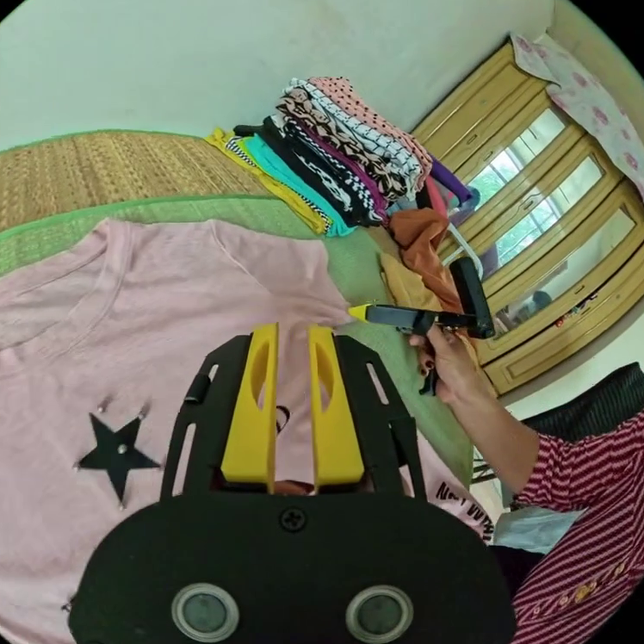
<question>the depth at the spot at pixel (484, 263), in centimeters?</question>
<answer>Roughly 129.8 cm.</answer>
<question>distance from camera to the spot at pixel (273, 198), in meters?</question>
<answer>The spot at pixel (273, 198) sits about 0.465 m away.</answer>
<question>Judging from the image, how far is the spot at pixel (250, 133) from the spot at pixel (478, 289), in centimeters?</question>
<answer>The distance is about 56.1 cm.</answer>
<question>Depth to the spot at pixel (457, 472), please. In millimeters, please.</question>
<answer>It's roughly 341 mm from the lens.</answer>
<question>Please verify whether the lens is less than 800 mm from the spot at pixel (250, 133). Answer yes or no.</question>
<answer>Yes.</answer>
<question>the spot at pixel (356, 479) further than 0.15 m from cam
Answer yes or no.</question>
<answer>No.</answer>
